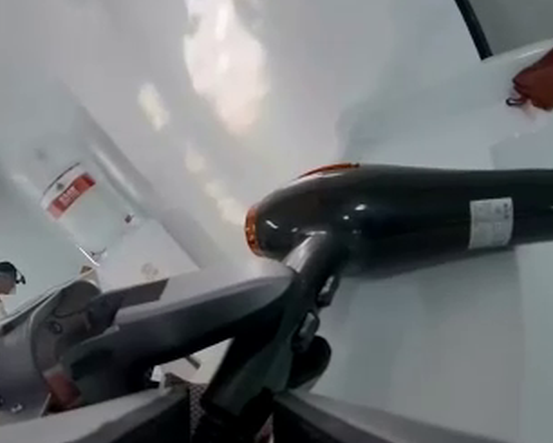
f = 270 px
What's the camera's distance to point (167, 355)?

Approximately 98 mm

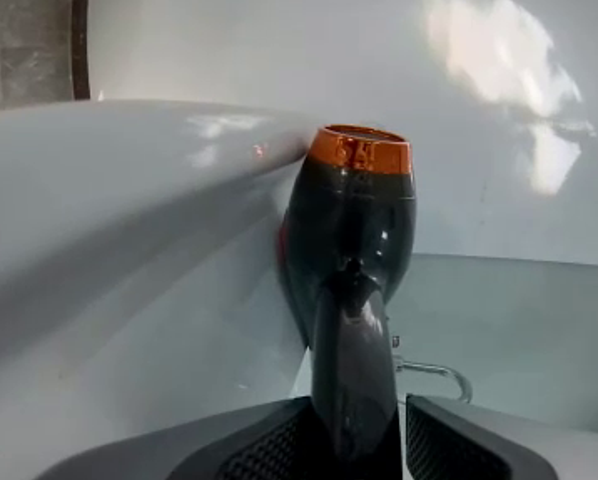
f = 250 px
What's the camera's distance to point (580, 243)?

Approximately 337 mm

